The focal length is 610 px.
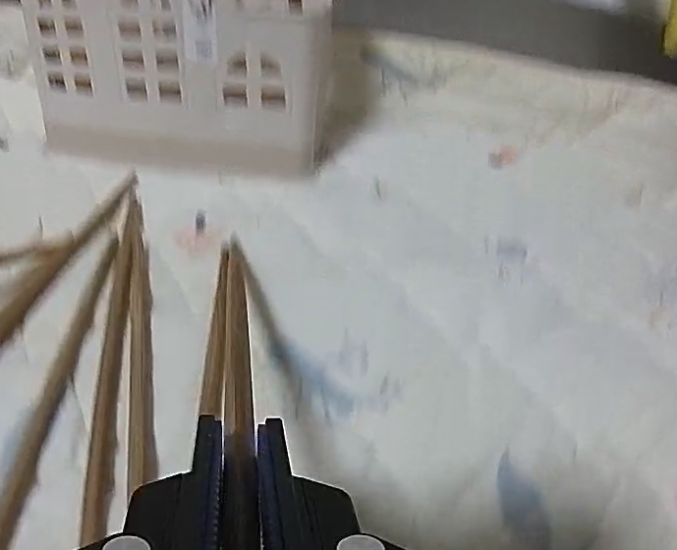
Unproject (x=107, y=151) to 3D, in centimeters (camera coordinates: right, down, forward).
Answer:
(-14.8, -8.1, 36.7)

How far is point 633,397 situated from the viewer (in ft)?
0.81

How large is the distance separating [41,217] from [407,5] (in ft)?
0.94

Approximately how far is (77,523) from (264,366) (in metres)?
0.10

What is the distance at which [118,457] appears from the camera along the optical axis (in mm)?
202

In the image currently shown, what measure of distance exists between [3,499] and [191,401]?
8.2 centimetres

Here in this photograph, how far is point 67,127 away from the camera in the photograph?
0.36m

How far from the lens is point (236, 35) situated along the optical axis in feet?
1.01

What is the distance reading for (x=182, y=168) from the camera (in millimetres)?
364

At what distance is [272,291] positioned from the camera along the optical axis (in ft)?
0.93

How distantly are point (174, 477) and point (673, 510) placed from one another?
0.20 meters

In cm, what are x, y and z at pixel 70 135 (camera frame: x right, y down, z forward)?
(-17.6, -9.5, 36.6)

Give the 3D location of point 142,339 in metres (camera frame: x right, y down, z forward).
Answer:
(-0.082, 0.027, 0.244)

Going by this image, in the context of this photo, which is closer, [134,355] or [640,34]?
[134,355]

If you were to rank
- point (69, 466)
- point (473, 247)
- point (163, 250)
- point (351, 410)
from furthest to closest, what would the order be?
point (473, 247) → point (163, 250) → point (351, 410) → point (69, 466)

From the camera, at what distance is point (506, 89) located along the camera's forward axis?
0.41m

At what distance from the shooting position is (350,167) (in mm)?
384

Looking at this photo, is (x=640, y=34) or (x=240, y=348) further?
(x=640, y=34)

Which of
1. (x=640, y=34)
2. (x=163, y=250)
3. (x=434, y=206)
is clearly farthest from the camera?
(x=640, y=34)

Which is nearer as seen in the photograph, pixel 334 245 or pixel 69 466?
pixel 69 466

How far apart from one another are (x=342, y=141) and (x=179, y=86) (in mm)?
122

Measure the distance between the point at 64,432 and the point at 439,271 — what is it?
0.639 ft

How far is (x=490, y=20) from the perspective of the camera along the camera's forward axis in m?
0.40
